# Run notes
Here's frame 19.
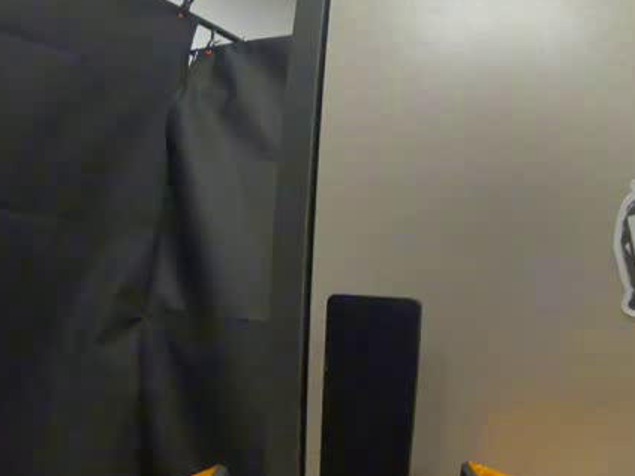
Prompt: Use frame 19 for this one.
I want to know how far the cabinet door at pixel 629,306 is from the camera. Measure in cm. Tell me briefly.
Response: It's 15.5 centimeters away.

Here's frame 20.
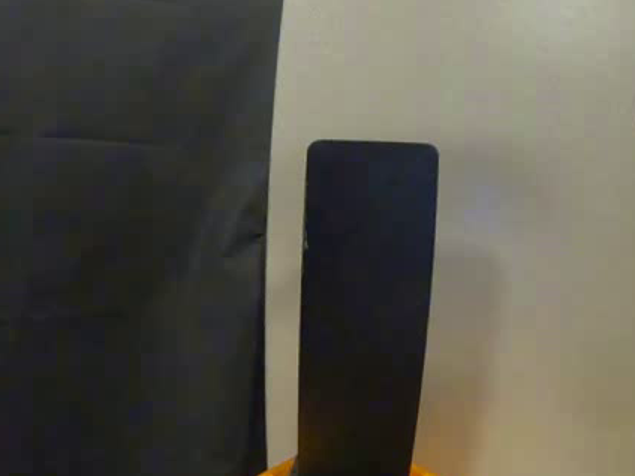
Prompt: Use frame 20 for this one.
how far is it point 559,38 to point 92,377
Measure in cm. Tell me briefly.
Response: ~84.3 centimeters

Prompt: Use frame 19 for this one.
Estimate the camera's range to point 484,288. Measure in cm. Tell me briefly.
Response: The camera is 18.4 centimeters from point 484,288.

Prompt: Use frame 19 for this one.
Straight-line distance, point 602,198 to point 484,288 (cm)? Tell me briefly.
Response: 6.5 centimeters or so.

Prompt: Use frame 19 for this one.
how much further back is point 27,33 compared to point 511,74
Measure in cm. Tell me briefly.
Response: It's 50.4 centimeters deeper.

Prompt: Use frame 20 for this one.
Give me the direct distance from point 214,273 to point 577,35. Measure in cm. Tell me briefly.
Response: roughly 75.0 centimeters

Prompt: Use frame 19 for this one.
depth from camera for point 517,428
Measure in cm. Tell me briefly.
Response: 16.7 centimeters, roughly.

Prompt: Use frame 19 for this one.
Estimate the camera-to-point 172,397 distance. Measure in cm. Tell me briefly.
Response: 69.9 centimeters or so.

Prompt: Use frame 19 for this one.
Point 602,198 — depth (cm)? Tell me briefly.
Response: 16.7 centimeters or so.

